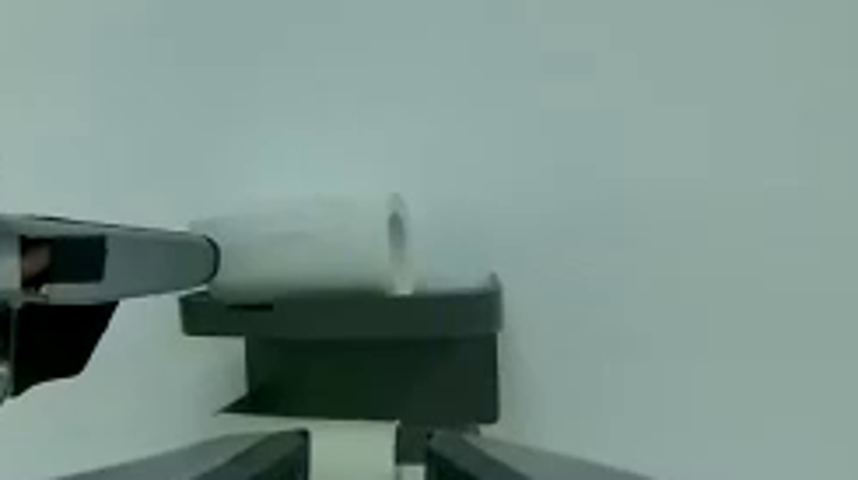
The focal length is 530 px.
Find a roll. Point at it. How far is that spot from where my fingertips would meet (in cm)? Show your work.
Where the fingertips would meet: at (336, 426), depth ~ 10.7 cm
Roll: at (313, 247), depth ~ 23.9 cm
Ahead = object depth - fingertip depth = 23.9 - 10.7 = 13.2 cm
Right of the fingertips ~ -1.9 cm
Down from the fingertips ~ -2.1 cm
Distance = sqrt(ahead**2 + right**2 + down**2) = sqrt(13.2**2 + (-1.9)**2 + (-2.1)**2) = 13.5 cm
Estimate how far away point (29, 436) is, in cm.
34.8
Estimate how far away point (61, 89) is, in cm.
38.7
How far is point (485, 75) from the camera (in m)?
0.322
